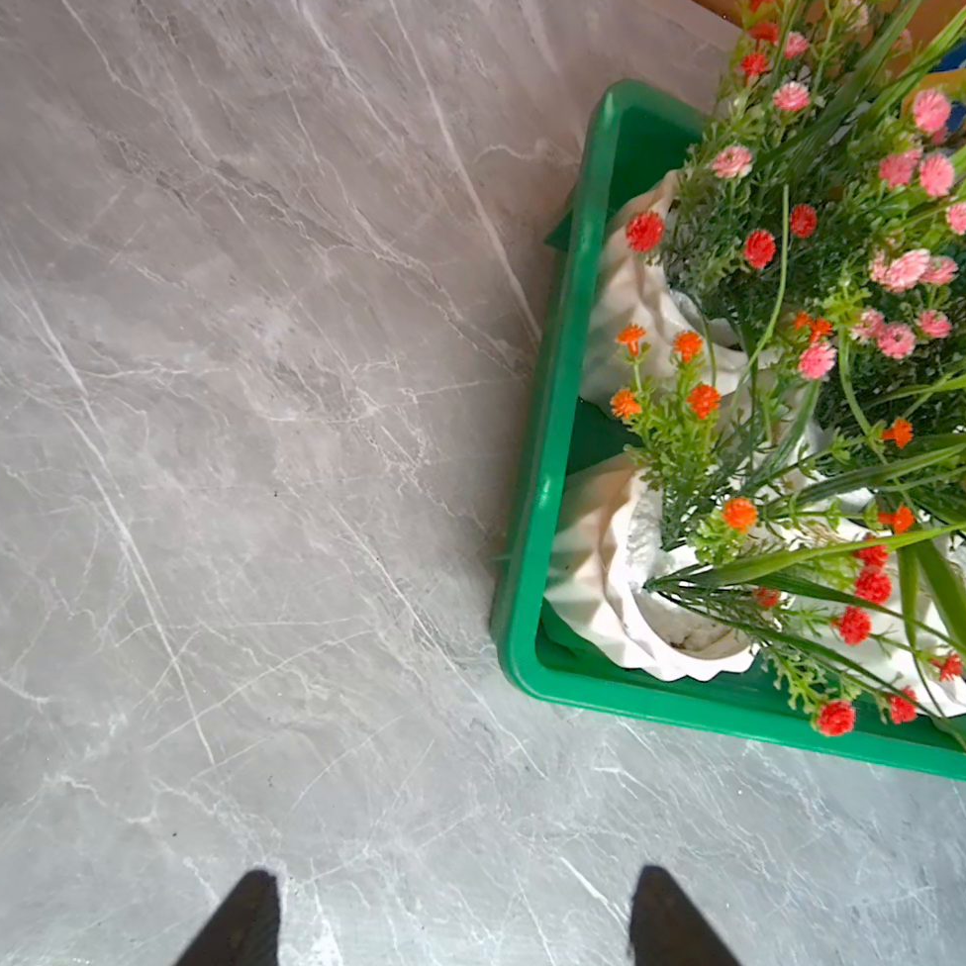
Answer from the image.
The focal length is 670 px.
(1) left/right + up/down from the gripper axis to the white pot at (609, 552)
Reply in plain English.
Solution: To line the gripper up with the white pot at (609, 552) in its own frame, it should move 2.1 inches right and 1.2 inches down.
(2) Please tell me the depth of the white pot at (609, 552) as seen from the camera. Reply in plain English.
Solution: The distance between the lens and the white pot at (609, 552) is 9.6 inches.
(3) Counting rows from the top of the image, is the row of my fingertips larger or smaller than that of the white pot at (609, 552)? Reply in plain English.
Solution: The row number is larger for the fingertips.
